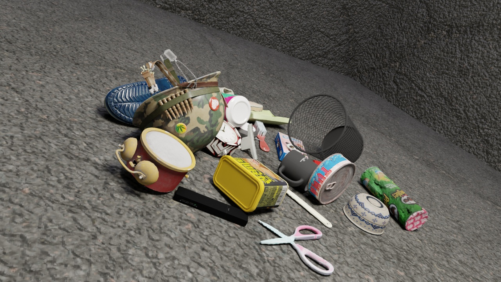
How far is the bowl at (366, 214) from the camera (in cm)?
92.3
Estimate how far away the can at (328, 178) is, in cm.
91.2
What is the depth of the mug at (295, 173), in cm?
93.1
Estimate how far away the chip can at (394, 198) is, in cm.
106.1
